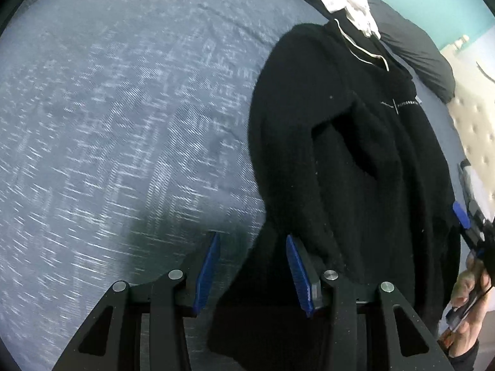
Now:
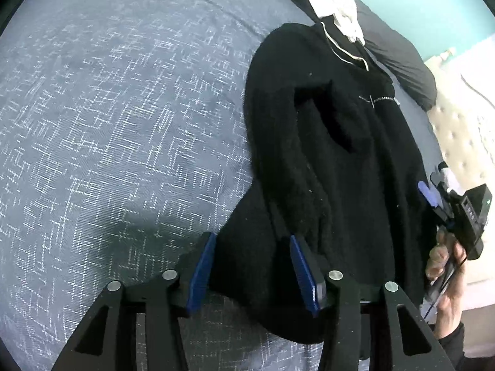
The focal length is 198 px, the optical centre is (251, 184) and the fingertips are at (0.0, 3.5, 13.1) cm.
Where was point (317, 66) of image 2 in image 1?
[336, 82]
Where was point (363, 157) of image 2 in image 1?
[390, 180]
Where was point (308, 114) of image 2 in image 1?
[325, 138]
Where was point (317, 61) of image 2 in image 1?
[334, 70]
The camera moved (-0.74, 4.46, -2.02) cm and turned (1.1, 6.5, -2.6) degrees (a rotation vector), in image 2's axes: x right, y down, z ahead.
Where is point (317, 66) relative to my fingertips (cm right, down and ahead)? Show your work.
Match in image 1: (336, 82)
Lens distortion: too large to triangulate
Depth by eye: about 23.7 cm
Right of the camera: about 9.4 cm
Down from the camera: about -17.1 cm
Offset = (right, down, depth) - fingertips = (9.4, -17.1, 23.7) - (0.0, 3.5, 13.1) = (9.4, -20.6, 10.6) cm
Between the fingers? no
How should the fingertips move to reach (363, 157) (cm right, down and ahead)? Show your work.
Match in image 1: (390, 180)
Lens distortion: too large to triangulate
Depth by eye: about 21.4 cm
Right of the camera: about 13.8 cm
Down from the camera: about -3.4 cm
Offset = (right, down, depth) - fingertips = (13.8, -3.4, 21.4) - (0.0, 3.5, 13.1) = (13.8, -6.9, 8.3) cm
Between the fingers? no
